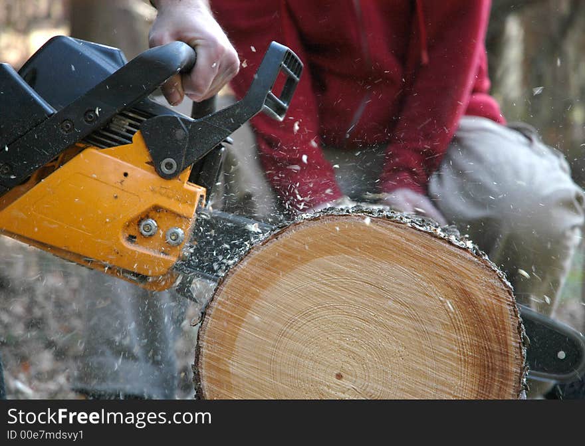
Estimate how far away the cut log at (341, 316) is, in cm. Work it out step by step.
Edges: (200, 325), (522, 323)
Actual size ≈ 30.7 cm
Size in the image = √((522 - 200)² + (325 - 323)²) = 322 px
Focal length ≈ 2030 px
Depth = focal length · actual size / size in the image = 2030 · 30.7 / 322 = 193.5 cm
